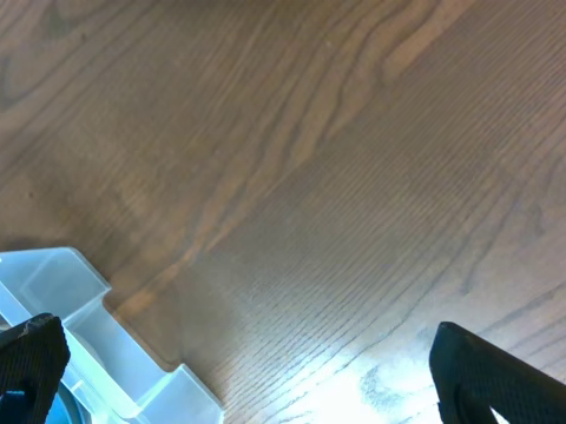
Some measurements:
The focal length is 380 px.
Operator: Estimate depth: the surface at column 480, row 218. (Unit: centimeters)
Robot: Looks like 34.3 cm.
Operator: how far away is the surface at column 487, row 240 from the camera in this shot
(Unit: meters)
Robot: Estimated at 0.344 m.
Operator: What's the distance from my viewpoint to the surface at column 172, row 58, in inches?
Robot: The surface at column 172, row 58 sits about 13.9 in away.
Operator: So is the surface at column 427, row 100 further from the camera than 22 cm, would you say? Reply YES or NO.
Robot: YES
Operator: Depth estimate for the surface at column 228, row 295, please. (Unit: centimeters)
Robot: Close to 36.4 cm.
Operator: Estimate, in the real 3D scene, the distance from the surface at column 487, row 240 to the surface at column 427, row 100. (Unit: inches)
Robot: Close to 5.1 in.
